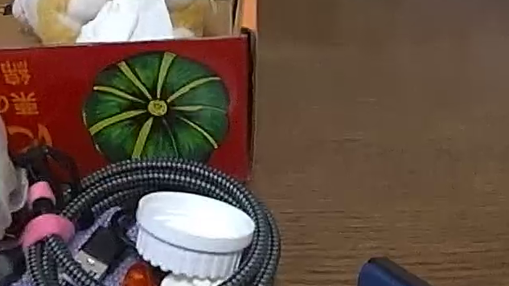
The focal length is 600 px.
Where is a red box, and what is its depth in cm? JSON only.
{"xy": [59, 96], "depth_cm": 24.0}
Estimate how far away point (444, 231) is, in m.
0.221
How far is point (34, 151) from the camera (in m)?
0.234
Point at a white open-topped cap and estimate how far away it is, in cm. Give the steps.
Location: (188, 234)
Endpoints: (137, 222), (245, 247)
Span in the image = √((245 - 137)² + (247 - 222)²) = 111 px
True span ≈ 3.8 cm
Depth = focal length · true span / span in the image = 600 · 3.8 / 111 = 20.5 cm
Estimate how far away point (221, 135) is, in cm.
24.3
